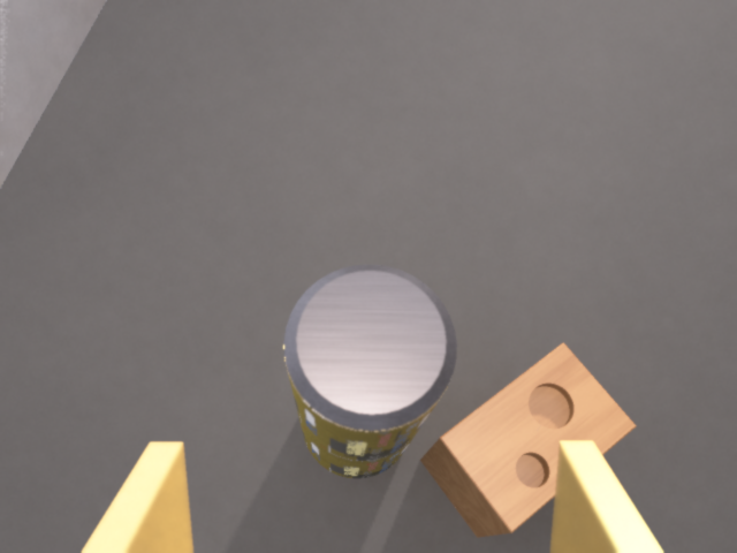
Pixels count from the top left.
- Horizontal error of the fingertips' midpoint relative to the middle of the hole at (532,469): 3 inches
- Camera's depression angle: 66°
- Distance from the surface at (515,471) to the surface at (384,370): 4 inches
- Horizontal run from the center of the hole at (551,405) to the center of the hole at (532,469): 1 inch
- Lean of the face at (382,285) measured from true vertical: 90°
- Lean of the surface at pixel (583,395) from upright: 90°
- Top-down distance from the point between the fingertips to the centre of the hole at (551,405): 4 inches
